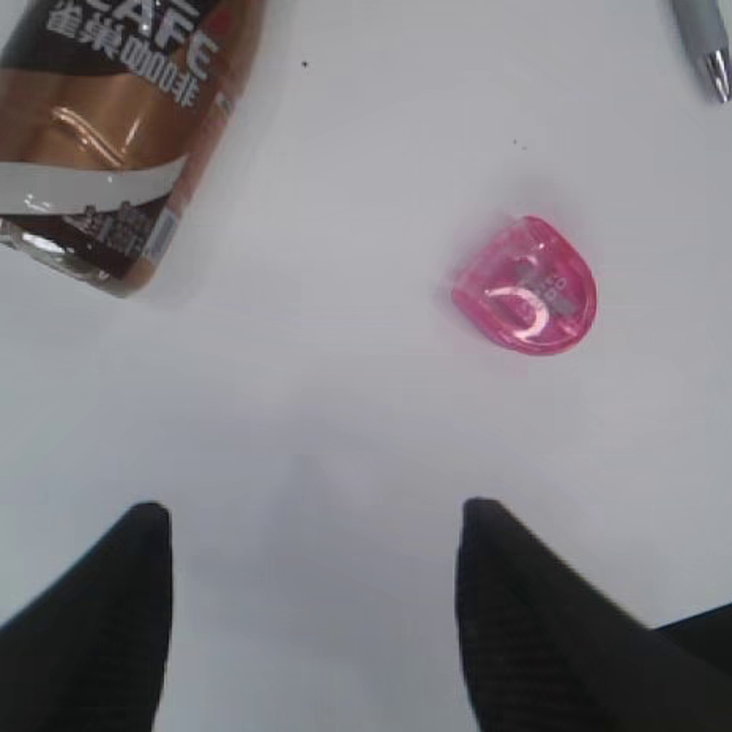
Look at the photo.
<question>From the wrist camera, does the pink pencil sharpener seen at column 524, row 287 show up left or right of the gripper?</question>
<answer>Right.</answer>
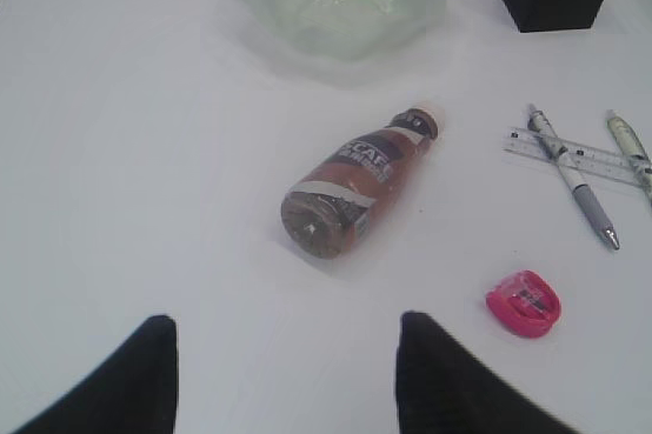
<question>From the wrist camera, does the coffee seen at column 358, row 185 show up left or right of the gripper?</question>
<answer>Right.</answer>
